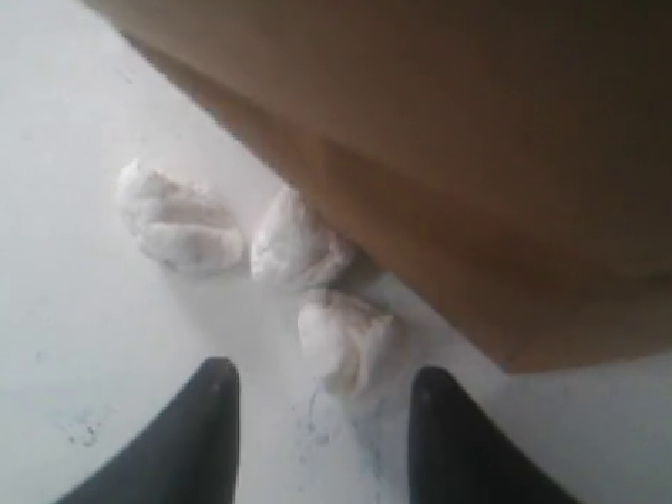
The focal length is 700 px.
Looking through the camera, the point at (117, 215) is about 0.158 metres away.
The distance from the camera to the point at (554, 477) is 0.147 metres.
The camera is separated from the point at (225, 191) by 0.156 metres.
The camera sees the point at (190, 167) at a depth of 0.157 metres.
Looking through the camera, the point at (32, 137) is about 0.160 metres away.
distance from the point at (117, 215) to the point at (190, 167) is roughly 0.020 metres
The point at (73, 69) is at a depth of 0.160 metres.
